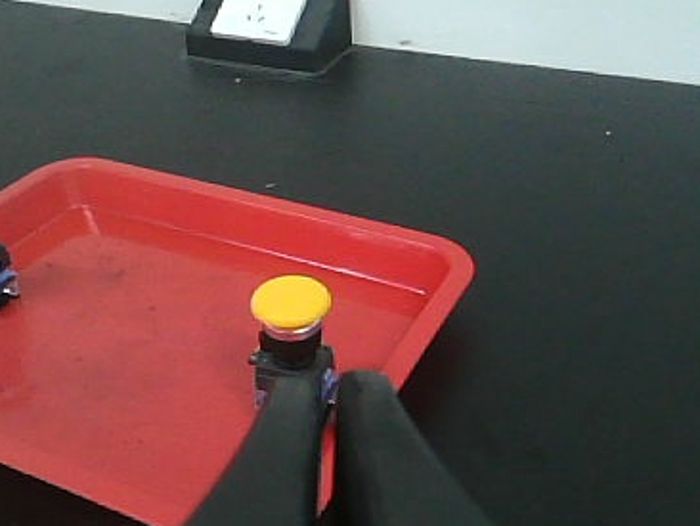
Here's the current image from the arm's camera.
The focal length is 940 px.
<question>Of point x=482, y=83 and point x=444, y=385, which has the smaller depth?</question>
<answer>point x=444, y=385</answer>
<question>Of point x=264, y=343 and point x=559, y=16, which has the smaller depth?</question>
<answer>point x=264, y=343</answer>
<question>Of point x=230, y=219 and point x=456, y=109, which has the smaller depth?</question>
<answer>point x=230, y=219</answer>
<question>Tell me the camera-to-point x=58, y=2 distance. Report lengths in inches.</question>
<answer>43.2 inches</answer>
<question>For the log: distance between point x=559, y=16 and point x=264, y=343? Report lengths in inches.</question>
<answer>21.6 inches</answer>
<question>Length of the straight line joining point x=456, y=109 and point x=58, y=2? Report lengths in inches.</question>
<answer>21.3 inches</answer>
